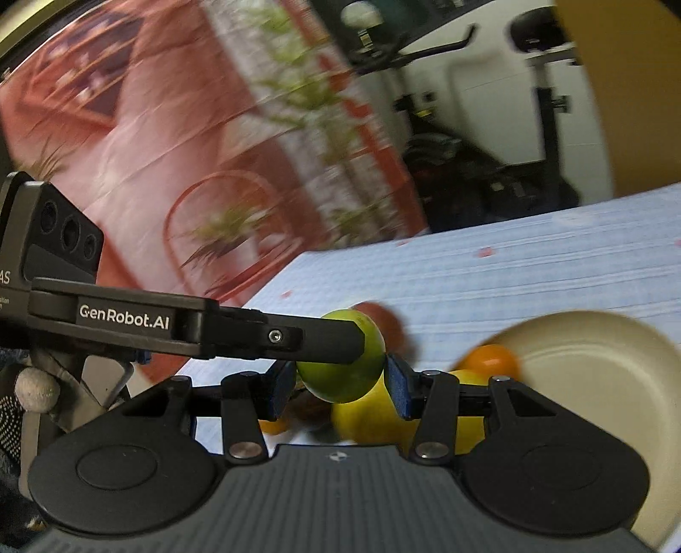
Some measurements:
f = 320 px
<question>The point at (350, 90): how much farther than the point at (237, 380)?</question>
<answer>~935 mm</answer>
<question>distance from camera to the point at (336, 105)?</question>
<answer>~1016 mm</answer>
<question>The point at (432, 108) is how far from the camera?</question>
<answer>~1030 mm</answer>
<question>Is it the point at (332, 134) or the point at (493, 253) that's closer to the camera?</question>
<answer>the point at (493, 253)</answer>
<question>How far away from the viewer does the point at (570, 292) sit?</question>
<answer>~230 mm</answer>
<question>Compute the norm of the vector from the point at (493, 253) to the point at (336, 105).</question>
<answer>~920 mm</answer>
